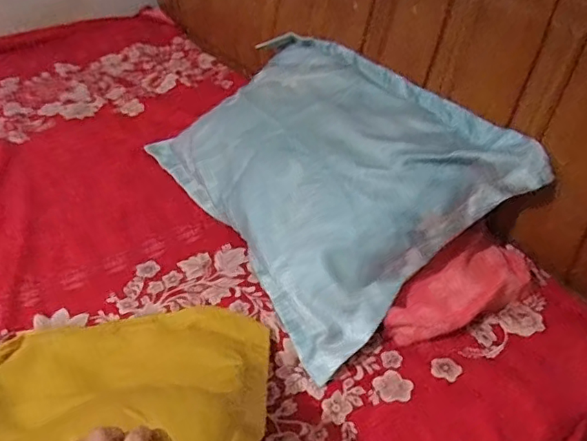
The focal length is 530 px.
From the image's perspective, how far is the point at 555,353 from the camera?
2.563ft

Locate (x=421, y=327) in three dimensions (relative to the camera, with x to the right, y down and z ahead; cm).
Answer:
(19.4, 16.2, 79.9)

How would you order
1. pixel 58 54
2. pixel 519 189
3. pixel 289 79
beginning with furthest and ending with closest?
1. pixel 58 54
2. pixel 289 79
3. pixel 519 189

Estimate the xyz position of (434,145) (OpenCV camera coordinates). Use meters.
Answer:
(0.230, -0.123, 0.865)

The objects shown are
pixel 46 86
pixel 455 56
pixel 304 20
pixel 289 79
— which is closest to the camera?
pixel 455 56

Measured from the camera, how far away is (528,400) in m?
0.734

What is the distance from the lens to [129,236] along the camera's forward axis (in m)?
1.004

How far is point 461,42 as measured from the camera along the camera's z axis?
0.897 metres

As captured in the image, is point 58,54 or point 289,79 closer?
point 289,79

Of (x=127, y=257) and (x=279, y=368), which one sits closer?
(x=279, y=368)

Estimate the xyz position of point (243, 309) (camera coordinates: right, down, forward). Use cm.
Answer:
(-8.2, 14.6, 86.7)

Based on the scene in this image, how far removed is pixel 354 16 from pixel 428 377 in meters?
0.726

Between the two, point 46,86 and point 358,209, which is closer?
point 358,209

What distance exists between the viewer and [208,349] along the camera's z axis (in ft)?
2.516

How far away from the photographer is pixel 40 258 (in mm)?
953

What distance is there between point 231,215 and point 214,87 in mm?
590

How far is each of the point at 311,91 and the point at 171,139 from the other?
38.5cm

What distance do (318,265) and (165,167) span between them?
53.4 centimetres

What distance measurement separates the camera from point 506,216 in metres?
0.913

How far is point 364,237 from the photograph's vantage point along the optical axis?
0.809m

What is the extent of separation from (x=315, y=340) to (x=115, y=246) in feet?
1.418

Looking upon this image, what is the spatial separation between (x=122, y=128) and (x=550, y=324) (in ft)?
3.374

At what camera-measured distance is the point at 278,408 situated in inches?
28.54
